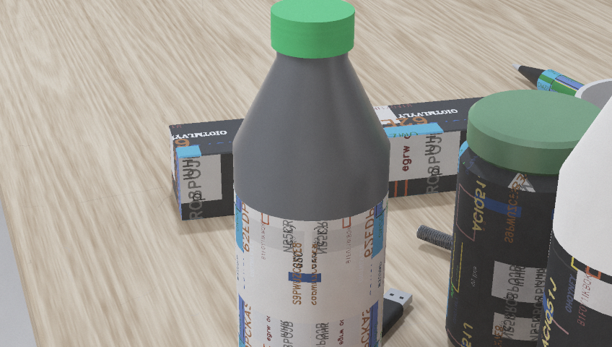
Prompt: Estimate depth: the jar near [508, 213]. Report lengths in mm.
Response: about 420 millimetres

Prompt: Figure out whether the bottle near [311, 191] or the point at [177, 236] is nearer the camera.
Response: the bottle near [311, 191]

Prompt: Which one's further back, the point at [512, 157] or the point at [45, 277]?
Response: the point at [45, 277]

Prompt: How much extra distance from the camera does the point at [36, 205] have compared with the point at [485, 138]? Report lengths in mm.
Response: about 179 millimetres

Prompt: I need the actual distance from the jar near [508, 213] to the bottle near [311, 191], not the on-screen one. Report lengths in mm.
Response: about 96 millimetres

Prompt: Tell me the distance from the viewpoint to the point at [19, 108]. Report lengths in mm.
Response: about 723 millimetres

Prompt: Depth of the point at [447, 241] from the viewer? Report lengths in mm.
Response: about 545 millimetres

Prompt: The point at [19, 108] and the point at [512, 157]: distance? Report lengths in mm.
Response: about 421 millimetres

